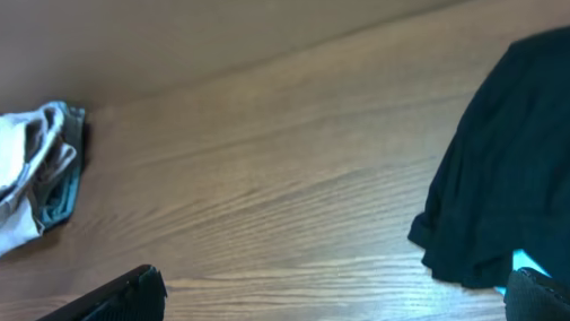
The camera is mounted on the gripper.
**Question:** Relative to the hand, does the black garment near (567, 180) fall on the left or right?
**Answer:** Hmm, right.

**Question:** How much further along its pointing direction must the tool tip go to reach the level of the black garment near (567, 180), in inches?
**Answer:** I'd say 10.7 in.

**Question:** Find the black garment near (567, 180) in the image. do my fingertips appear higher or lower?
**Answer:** The fingertips are lower in the image.

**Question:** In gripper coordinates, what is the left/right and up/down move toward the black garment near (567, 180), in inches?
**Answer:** It's 9.8 in right and 4.6 in down in the gripper's frame.

